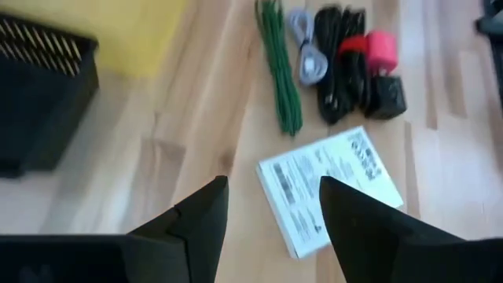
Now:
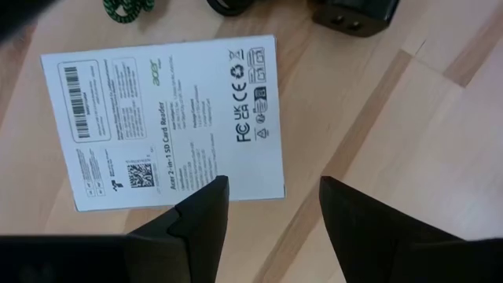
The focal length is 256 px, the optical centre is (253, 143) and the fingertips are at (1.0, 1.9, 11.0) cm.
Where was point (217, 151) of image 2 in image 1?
[363, 188]
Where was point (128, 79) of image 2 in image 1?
[307, 163]
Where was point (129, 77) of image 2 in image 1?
[307, 162]
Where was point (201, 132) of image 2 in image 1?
[351, 180]
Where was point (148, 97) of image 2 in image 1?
[318, 170]
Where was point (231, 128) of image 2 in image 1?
[364, 174]
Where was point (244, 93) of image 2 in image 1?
[361, 154]
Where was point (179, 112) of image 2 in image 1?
[337, 172]
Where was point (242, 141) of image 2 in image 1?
[372, 179]
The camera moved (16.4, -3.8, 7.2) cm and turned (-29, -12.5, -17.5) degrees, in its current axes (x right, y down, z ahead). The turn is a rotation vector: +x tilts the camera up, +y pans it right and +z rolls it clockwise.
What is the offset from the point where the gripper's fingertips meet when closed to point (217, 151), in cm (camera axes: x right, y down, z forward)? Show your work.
Match in image 1: (363, 188)
Lens distortion: small
With the camera's turn undone = (363, 188) rotated by (29, 12.5, 17.5) degrees = (437, 100)
Disparity in x = 437 - 217 = 220 px
Pixels from centre = 437 - 253 = 184 px
Depth = (focal length * move right - pixels from centre * move ahead) / disparity = (256 * 16.4 - 184 * 7.2) / 220 = (4198.4 - 1324.8) / 220 = 2873.6 / 220 = 13.1 cm
Right of the camera = (x - centre x) * depth / focal length = (217 - 253) * 13.1 / 256 = -1.8 cm
Down from the camera = (y - centre y) * depth / focal length = (151 - 143) * 13.1 / 256 = 0.4 cm
From the fingertips = (right, down, depth) - fingertips = (-1.8, 0.4, 13.1) - (1.0, 1.9, 11.0) = (-2.8, -1.5, 2.1) cm
Would closing now pinch that exact spot? no
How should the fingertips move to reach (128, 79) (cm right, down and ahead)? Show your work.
Match in image 1: (307, 163)
Lens distortion: small
With the camera's turn undone = (307, 163) rotated by (29, 12.5, 17.5) degrees = (388, 53)
Disparity in x = 388 - 128 = 260 px
Pixels from centre = 388 - 253 = 135 px
Depth = (focal length * move right - pixels from centre * move ahead) / disparity = (256 * 16.4 - 135 * 7.2) / 260 = (4198.4 - 972) / 260 = 3226.4 / 260 = 12.4 cm
Right of the camera = (x - centre x) * depth / focal length = (128 - 253) * 12.4 / 256 = -6.1 cm
Down from the camera = (y - centre y) * depth / focal length = (79 - 143) * 12.4 / 256 = -3.1 cm
From the fingertips = (right, down, depth) - fingertips = (-6.1, -3.1, 12.4) - (1.0, 1.9, 11.0) = (-7.1, -5.0, 1.4) cm
Would closing now pinch that exact spot? no
